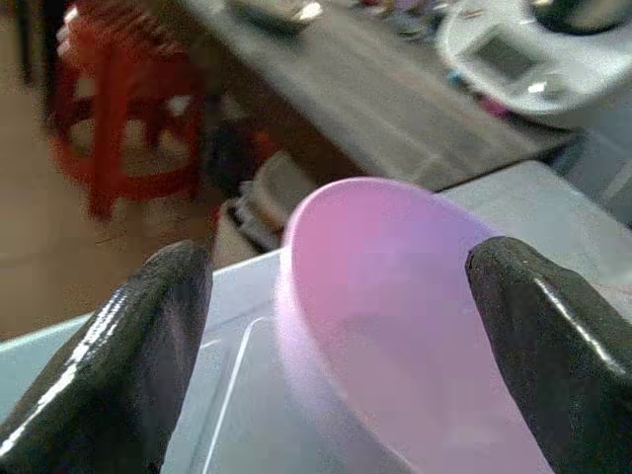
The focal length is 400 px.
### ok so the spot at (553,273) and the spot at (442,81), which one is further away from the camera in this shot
The spot at (442,81).

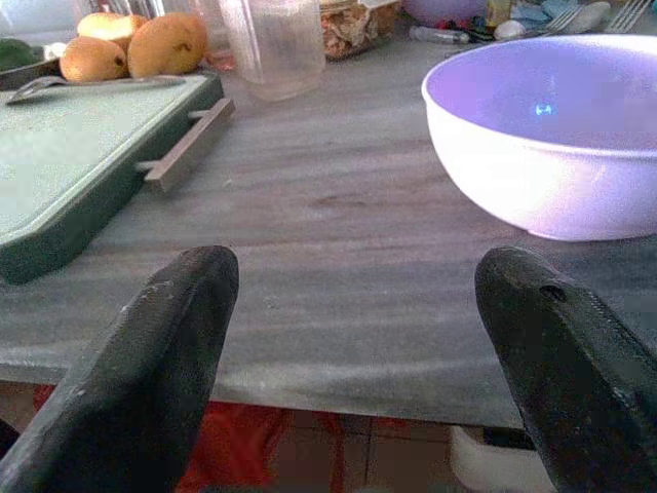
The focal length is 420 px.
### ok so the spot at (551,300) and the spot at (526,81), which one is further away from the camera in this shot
The spot at (526,81).

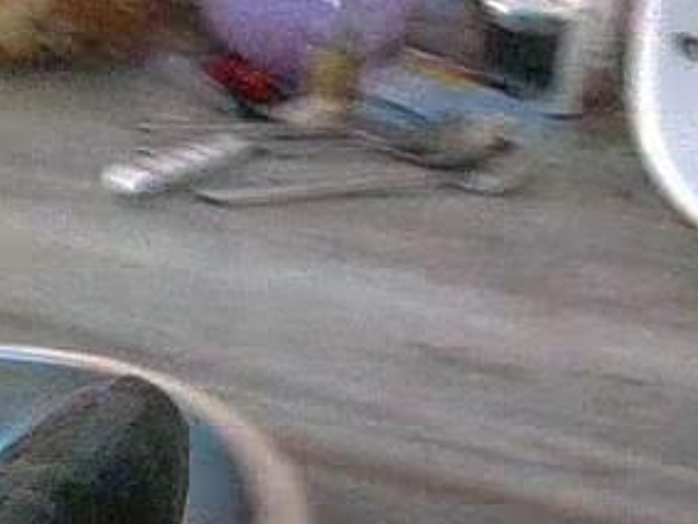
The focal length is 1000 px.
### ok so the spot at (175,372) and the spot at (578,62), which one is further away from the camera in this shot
The spot at (578,62).

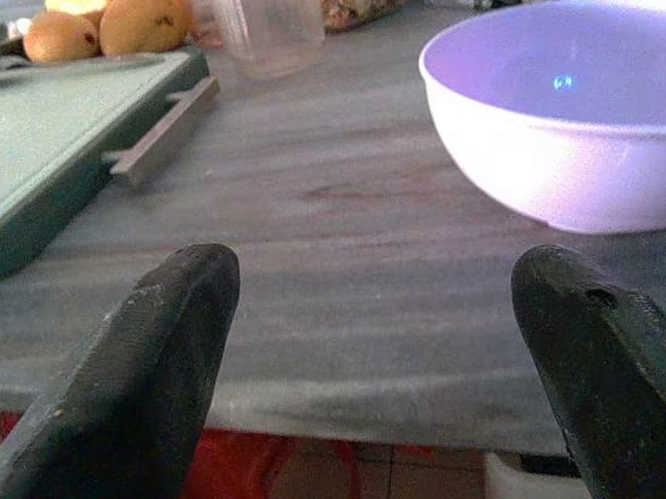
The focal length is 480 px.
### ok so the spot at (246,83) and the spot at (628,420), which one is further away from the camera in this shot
The spot at (246,83).

